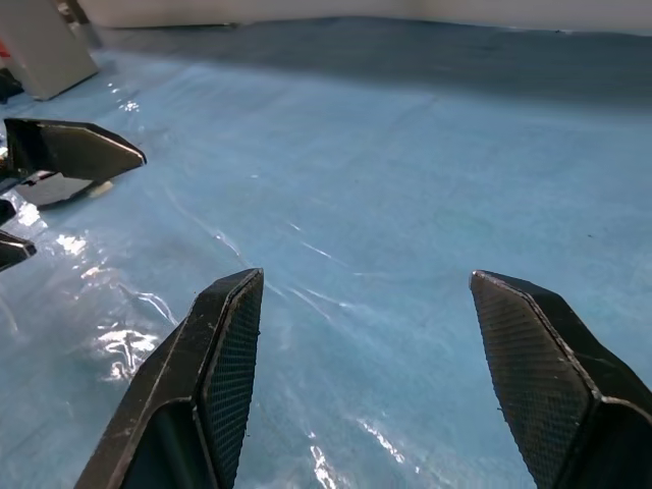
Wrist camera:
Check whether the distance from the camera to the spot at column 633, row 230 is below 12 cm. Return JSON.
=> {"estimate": false}
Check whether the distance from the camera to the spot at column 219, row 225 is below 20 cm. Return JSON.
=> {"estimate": false}
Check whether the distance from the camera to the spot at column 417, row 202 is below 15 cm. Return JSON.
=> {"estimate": false}
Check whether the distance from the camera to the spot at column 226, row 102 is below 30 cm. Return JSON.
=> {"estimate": false}
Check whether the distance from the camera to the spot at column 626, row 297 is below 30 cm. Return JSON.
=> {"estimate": true}
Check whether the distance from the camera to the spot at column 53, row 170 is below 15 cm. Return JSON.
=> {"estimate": false}
